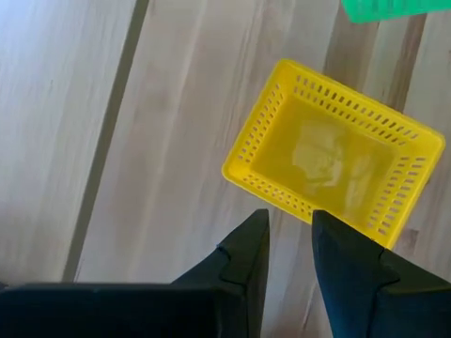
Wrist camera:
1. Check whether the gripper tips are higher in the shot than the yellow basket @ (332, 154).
No.
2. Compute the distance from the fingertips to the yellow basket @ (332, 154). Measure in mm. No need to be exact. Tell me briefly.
Distance from the fingertips to the yellow basket @ (332, 154): 206 mm.
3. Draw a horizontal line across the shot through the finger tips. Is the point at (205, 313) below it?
Yes.
